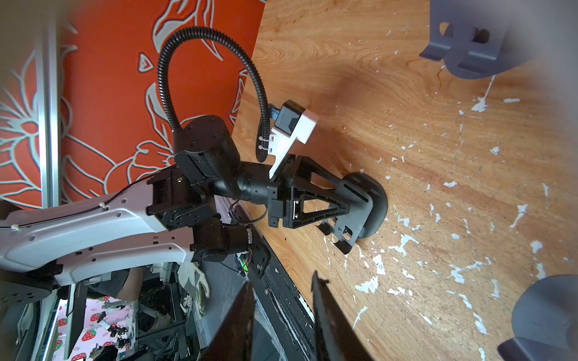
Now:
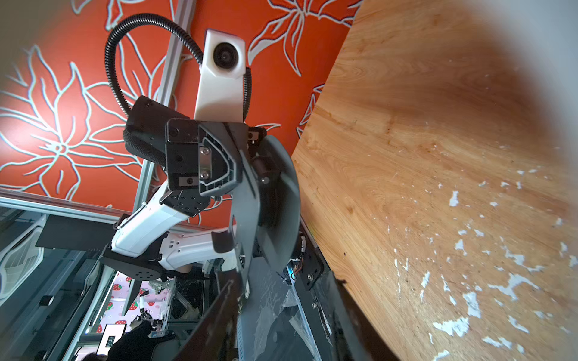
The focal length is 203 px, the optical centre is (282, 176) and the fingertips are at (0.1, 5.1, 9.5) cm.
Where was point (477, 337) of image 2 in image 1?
[384, 291]
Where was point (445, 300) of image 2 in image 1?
[361, 265]
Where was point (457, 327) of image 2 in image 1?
[371, 285]
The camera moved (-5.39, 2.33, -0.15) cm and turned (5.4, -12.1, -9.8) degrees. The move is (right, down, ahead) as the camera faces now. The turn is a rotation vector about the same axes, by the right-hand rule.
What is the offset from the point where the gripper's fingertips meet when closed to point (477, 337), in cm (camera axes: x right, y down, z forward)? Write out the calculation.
Match in image 1: (384, 291)
Lens distortion: small
Corrected for the turn = (384, 291) rotated by (-5.4, 12.1, 9.8) degrees = (426, 360)
Disparity in x = 426 − 477 = -51 px
Pixels from centre = 426 − 282 = 144 px
Depth = (focal length × move right − pixels from centre × move ahead) ÷ disparity = (203 × (-5.39) − 144 × (-0.15)) ÷ (-51) = (-1094.17 − (-21.6)) ÷ (-51) = -1072.57 ÷ (-51) = 21.0 cm
Right of the camera ≈ 20.2 cm
Down from the camera ≈ 15.7 cm
Offset = (right, down, depth) − fingertips = (20.2, 15.7, 21.0) − (0.1, 5.1, 9.5) = (20.1, 10.6, 11.5) cm
Is that point where the fingertips would close? no
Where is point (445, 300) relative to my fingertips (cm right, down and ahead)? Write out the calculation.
Match in image 1: (361, 265)
Lens distortion: small
Corrected for the turn = (361, 265) rotated by (-5.4, 12.1, 9.8) degrees = (400, 319)
Disparity in x = 400 − 445 = -45 px
Pixels from centre = 400 − 282 = 118 px
Depth = (focal length × move right − pixels from centre × move ahead) ÷ disparity = (203 × (-5.39) − 118 × (-0.15)) ÷ (-45) = (-1094.17 − (-17.7)) ÷ (-45) = -1076.47 ÷ (-45) = 23.9 cm
Right of the camera ≈ 19.3 cm
Down from the camera ≈ 13.8 cm
Offset = (right, down, depth) − fingertips = (19.3, 13.8, 23.9) − (0.1, 5.1, 9.5) = (19.2, 8.7, 14.4) cm
Is that point where the fingertips would close? no
